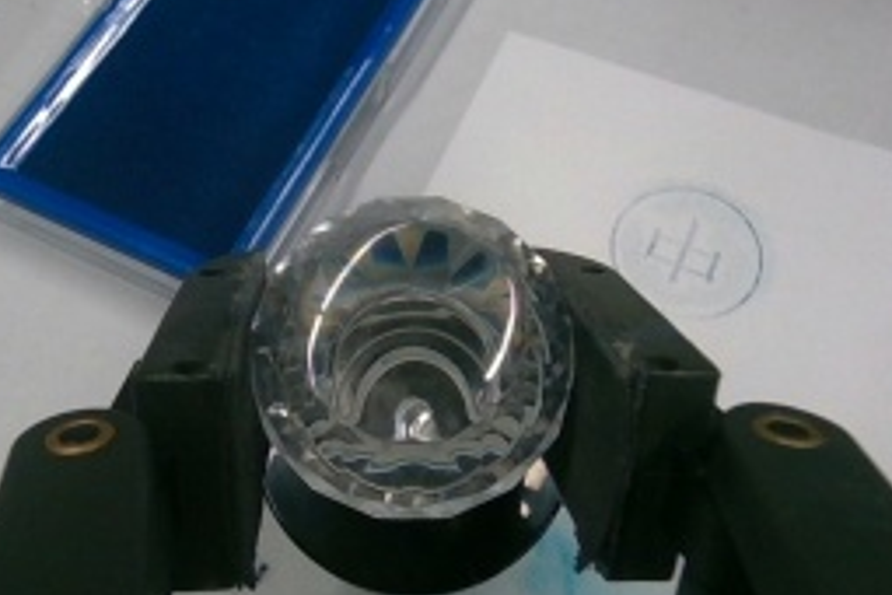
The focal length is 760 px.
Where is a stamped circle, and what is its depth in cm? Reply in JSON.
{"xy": [683, 250], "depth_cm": 20.2}
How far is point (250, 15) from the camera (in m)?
0.220
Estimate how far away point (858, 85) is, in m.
0.217
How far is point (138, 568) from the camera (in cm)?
6.2
